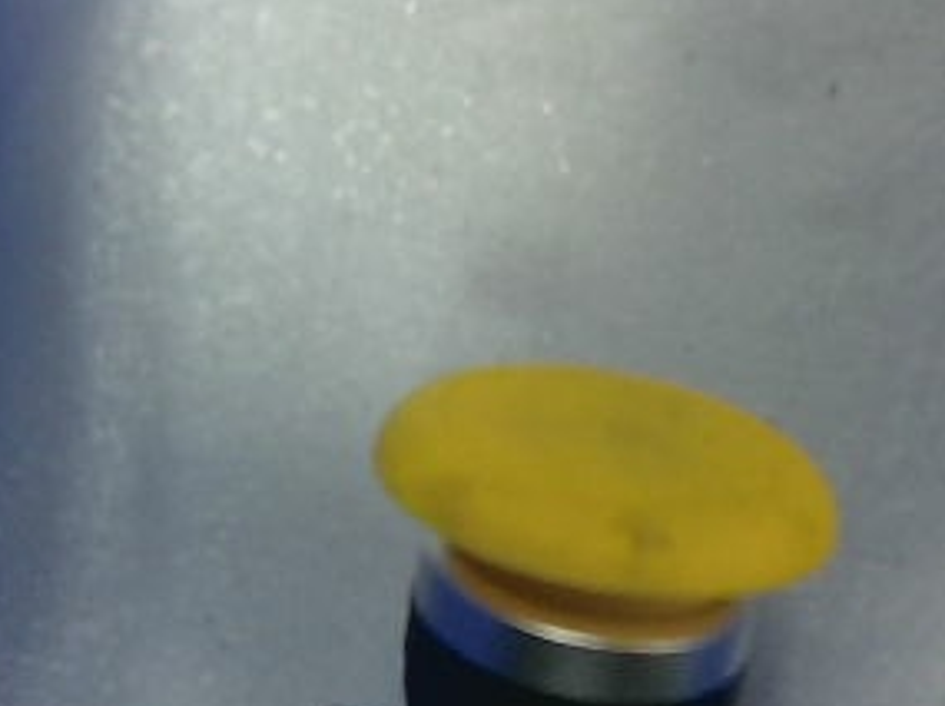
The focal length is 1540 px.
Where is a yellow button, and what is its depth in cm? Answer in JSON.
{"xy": [608, 485], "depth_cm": 14.3}
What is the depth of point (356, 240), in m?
0.163
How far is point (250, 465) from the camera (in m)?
0.168
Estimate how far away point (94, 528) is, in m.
0.170
